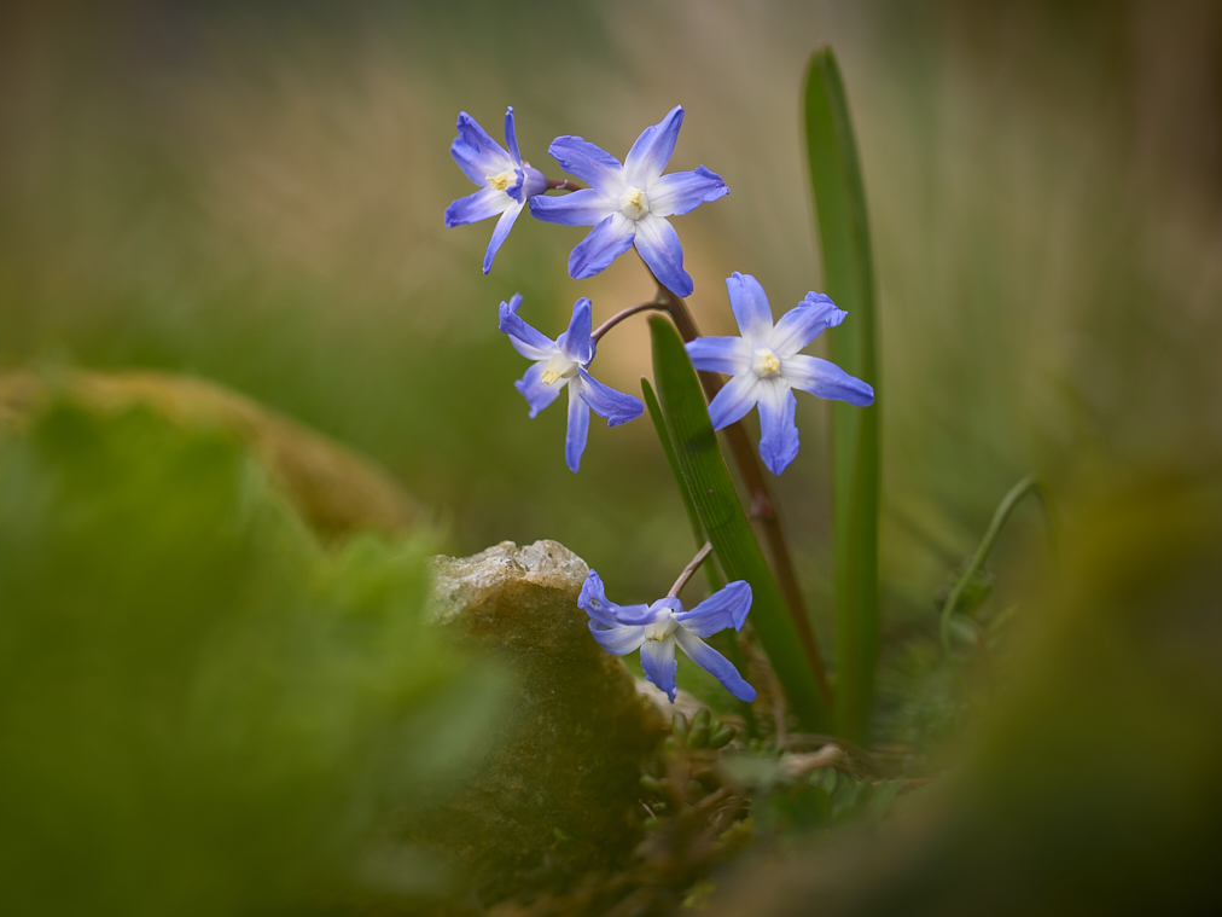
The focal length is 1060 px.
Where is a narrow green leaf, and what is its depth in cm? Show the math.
Location: (860, 364)
Edges: (826, 46), (865, 741)
Span in the image = √((865 - 826)² + (741 - 46)²) = 696 px
Actual span ≈ 11.6 cm
Depth = focal length · actual span / span in the image = 1060 · 11.6 / 696 = 17.7 cm
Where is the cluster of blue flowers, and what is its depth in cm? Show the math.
Location: (566, 357)
Edges: (581, 140), (752, 698)
Span in the image = √((752 - 581)² + (698 - 140)²) = 584 px
Actual span ≈ 7.7 cm
Depth = focal length · actual span / span in the image = 1060 · 7.7 / 584 = 14.0 cm
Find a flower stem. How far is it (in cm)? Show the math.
Location: (757, 497)
Edges: (650, 271), (828, 698)
Span in the image = √((828 - 650)² + (698 - 271)²) = 463 px
Actual span ≈ 7.4 cm
Depth = focal length · actual span / span in the image = 1060 · 7.4 / 463 = 16.9 cm
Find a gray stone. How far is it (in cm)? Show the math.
Location: (547, 729)
Edges: (528, 545), (557, 881)
Span in the image = √((557 - 528)² + (881 - 545)²) = 337 px
Actual span ≈ 4.8 cm
Depth = focal length · actual span / span in the image = 1060 · 4.8 / 337 = 15.1 cm
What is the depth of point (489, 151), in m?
0.15
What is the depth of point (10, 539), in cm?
9.3
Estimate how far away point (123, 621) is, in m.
0.09
